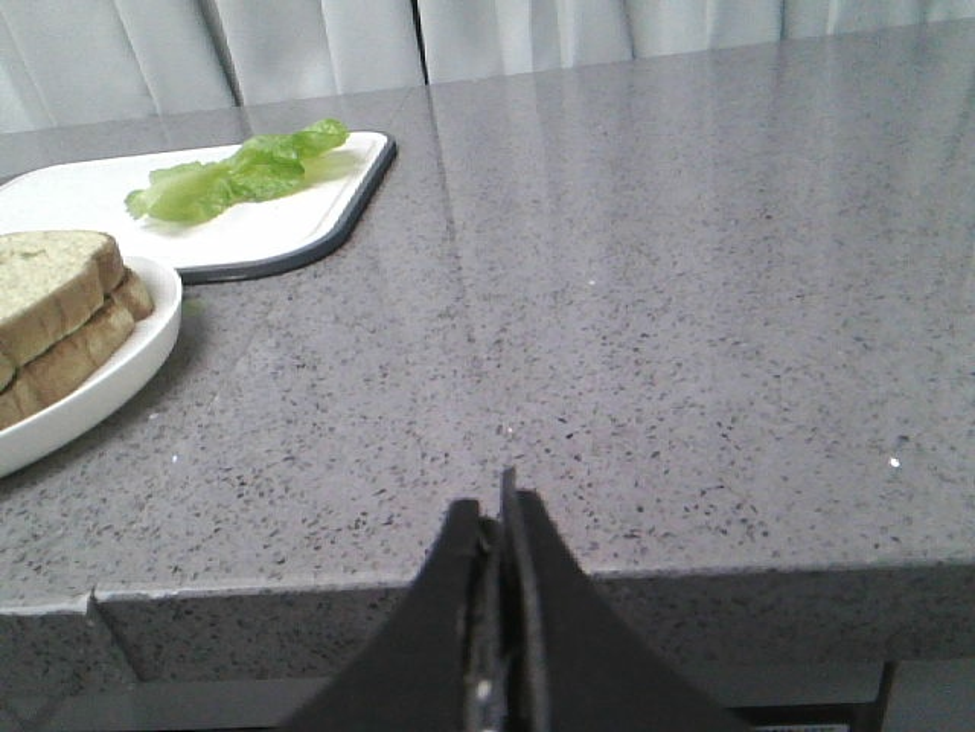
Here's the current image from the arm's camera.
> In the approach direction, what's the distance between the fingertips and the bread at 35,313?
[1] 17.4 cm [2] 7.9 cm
[1] 17.4 cm
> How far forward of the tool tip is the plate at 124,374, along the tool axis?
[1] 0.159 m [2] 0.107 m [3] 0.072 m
[1] 0.159 m
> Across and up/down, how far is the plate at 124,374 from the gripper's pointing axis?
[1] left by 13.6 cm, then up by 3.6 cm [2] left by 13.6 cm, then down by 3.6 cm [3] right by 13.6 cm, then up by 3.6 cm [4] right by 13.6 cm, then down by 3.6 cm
[2] left by 13.6 cm, then down by 3.6 cm
